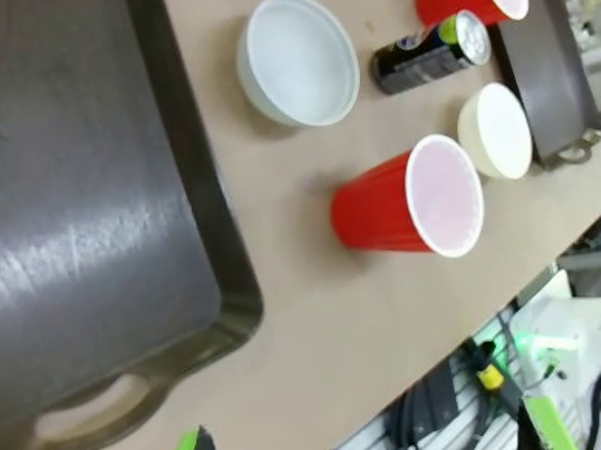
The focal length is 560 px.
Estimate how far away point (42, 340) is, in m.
0.31
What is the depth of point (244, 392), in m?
0.41
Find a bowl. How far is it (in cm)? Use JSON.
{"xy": [297, 57], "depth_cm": 47.7}
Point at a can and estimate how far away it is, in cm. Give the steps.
Position in the image: (424, 57)
Edges: (422, 31), (438, 79)
Size in the image = sqrt((438 - 422)^2 + (79 - 31)^2) = 51 px
True size: about 4.9 cm
Depth = focal length * true size / size in the image = 560 * 4.9 / 51 = 53.8 cm
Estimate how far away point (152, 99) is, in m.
0.39
